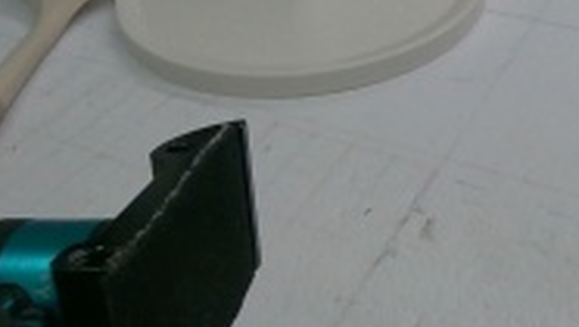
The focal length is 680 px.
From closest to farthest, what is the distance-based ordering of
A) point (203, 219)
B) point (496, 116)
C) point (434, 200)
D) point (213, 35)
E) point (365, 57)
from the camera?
point (203, 219), point (434, 200), point (496, 116), point (365, 57), point (213, 35)

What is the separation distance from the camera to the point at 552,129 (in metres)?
0.278

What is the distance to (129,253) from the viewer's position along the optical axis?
7.3 cm

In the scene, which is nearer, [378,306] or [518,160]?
[378,306]

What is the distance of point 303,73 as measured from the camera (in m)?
0.318

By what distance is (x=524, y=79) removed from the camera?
308 millimetres

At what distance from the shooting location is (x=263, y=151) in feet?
0.974

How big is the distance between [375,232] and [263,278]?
1.71 inches

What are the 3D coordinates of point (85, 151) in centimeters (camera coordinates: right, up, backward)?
(-8.5, 0.6, -31.5)

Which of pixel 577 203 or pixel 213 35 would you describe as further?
pixel 213 35

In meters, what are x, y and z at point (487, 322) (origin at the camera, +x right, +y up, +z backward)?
(0.064, -0.052, -0.214)

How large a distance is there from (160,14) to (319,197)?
0.164 metres

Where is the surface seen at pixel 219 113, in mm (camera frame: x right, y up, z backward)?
(-30, 23, -322)

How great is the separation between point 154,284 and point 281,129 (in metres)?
0.231

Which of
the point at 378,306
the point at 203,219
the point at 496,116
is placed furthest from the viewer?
the point at 496,116

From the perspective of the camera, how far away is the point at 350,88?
320mm

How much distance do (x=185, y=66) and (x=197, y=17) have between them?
4.6 cm

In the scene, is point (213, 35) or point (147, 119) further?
point (213, 35)

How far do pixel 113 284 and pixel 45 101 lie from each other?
298 millimetres

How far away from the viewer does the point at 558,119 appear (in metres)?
0.282

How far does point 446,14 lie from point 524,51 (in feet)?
0.148

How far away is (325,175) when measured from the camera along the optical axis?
278mm

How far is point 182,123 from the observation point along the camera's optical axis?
0.320 meters
